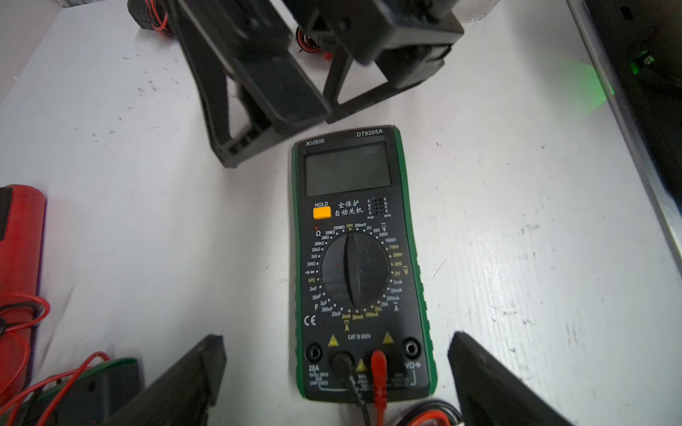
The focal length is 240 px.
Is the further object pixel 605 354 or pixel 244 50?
pixel 605 354

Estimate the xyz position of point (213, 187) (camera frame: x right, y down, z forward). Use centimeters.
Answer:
(-11.6, -1.8, 22.5)

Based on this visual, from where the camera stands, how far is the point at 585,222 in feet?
0.528

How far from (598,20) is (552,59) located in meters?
0.052

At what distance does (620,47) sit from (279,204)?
303 millimetres

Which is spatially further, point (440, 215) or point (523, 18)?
point (523, 18)

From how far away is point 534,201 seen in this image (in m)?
0.171

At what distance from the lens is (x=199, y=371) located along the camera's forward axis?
0.077 metres

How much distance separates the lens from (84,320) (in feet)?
0.661

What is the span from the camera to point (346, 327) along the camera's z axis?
5.56 inches

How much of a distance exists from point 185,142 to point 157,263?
0.383 feet

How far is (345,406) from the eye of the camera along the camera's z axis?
14.9 centimetres

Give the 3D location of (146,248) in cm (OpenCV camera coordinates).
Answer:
(-17.1, 3.4, 21.5)

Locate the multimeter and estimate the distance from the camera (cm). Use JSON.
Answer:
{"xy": [360, 265], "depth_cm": 15.0}

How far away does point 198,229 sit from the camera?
8.36 inches

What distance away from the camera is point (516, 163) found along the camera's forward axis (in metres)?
0.182

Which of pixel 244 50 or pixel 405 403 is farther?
pixel 405 403

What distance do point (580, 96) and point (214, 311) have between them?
331 mm
